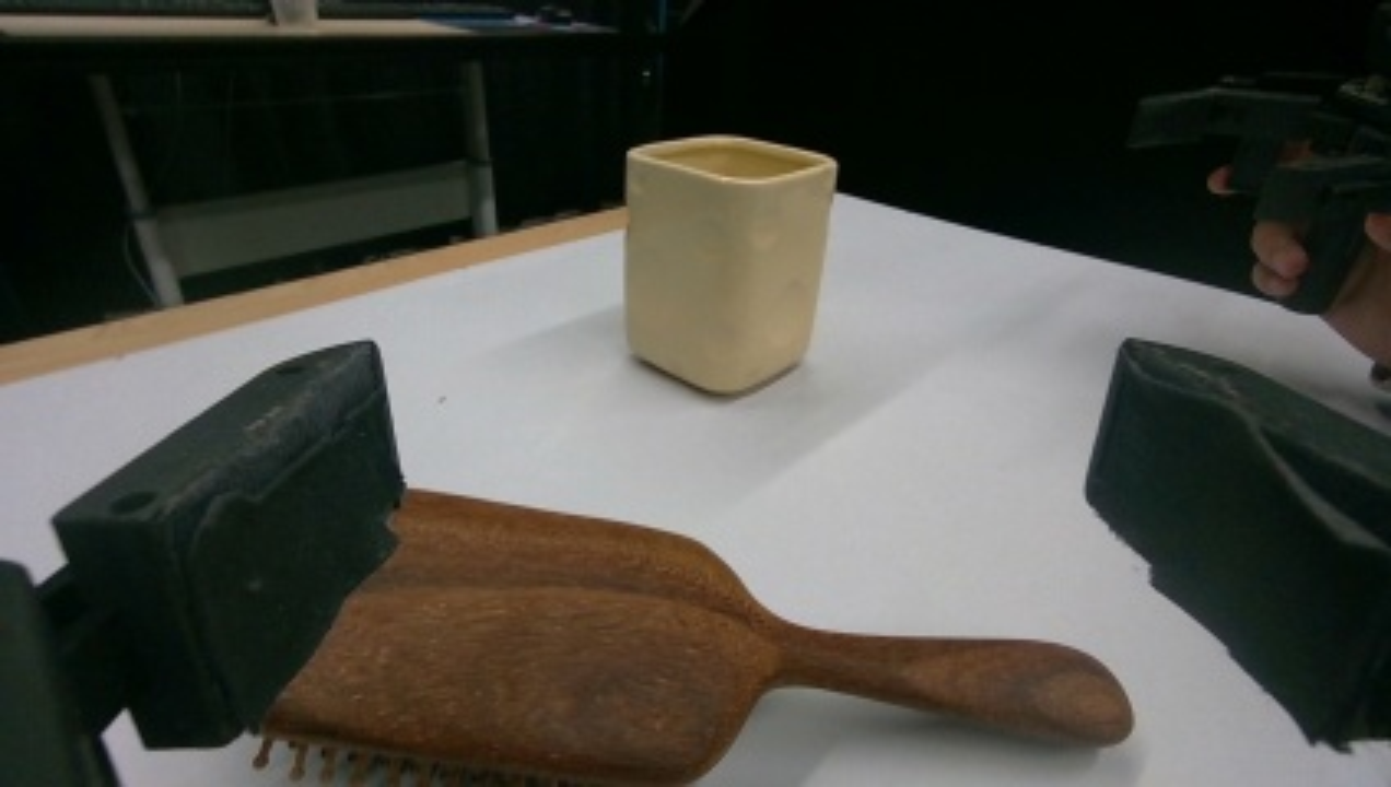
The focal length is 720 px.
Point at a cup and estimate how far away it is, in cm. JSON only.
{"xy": [729, 257], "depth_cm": 31.8}
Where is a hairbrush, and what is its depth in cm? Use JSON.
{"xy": [657, 654], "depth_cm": 17.7}
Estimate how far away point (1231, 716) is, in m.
0.217
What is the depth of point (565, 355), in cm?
39.4
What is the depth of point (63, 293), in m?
1.415
